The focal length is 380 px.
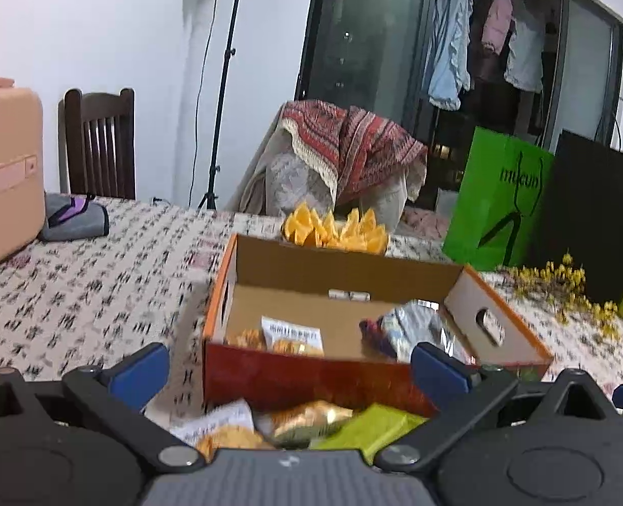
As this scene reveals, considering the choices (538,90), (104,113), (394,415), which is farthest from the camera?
(538,90)

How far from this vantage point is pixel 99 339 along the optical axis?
1.091 ft

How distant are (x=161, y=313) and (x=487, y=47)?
9.398 ft

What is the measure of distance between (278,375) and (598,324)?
0.650 metres

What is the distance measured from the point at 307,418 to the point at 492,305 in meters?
0.307

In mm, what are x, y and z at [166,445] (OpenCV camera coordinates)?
(-27, 36, 61)

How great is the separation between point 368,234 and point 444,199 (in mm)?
3145

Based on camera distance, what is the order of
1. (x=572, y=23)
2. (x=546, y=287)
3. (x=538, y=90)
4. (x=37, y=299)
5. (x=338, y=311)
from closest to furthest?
(x=37, y=299), (x=338, y=311), (x=546, y=287), (x=572, y=23), (x=538, y=90)

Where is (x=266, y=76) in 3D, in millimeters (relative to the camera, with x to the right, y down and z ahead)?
(-216, -876, 1739)

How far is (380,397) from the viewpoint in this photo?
0.298 metres

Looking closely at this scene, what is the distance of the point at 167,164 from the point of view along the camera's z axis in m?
1.720

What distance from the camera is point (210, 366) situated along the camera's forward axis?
10.66 inches

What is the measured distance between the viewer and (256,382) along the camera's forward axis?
280mm

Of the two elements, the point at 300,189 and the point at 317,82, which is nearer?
the point at 300,189

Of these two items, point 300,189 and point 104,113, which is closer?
point 104,113

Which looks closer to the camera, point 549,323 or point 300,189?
point 549,323

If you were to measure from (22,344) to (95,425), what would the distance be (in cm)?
32.7

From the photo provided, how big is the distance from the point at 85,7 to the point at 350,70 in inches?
61.19

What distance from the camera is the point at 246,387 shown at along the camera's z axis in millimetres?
282

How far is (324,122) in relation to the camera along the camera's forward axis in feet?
4.144

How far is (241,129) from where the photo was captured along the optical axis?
178.2 cm

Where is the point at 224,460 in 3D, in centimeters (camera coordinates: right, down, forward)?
(-1.5, 3.6, 5.8)

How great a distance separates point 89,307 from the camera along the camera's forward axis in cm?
37.5
